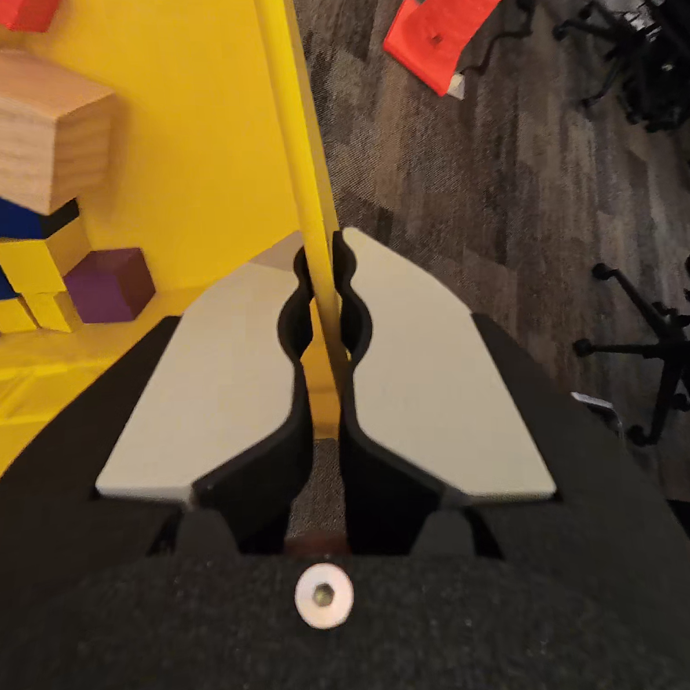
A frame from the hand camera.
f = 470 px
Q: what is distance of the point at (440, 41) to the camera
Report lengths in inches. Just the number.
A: 58
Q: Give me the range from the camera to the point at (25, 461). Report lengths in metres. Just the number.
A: 0.07
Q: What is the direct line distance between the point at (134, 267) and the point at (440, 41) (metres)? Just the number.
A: 1.69
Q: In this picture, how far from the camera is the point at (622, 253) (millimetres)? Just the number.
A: 2077
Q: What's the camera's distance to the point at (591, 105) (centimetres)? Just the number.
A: 212
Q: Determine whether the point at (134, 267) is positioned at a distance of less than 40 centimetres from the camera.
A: yes
